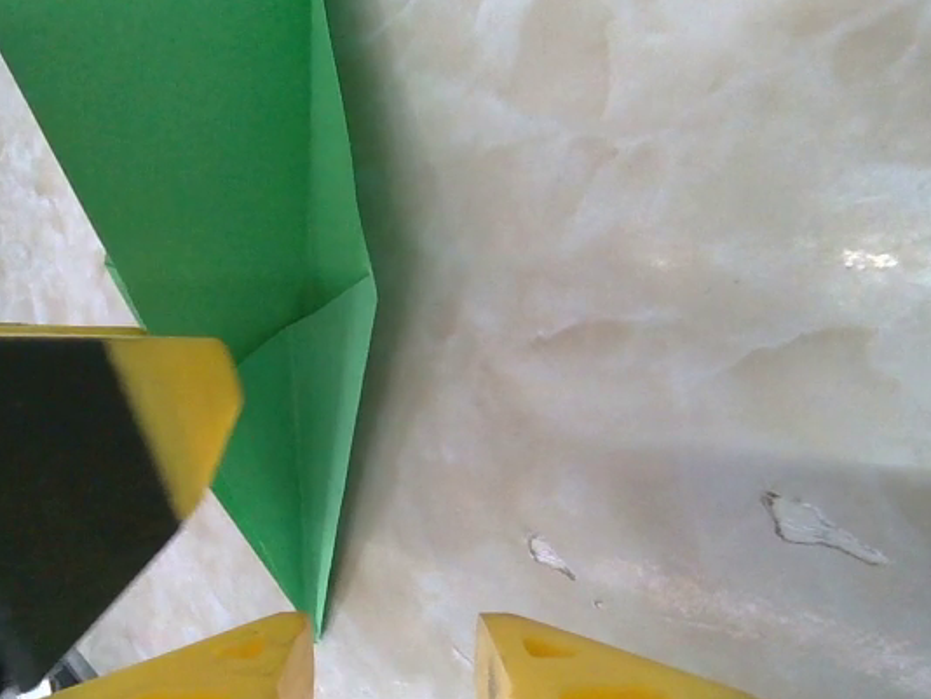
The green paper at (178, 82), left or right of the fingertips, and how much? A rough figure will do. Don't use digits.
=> Five centimetres to the left
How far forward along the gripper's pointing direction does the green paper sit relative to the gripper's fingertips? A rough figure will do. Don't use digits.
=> Ten centimetres
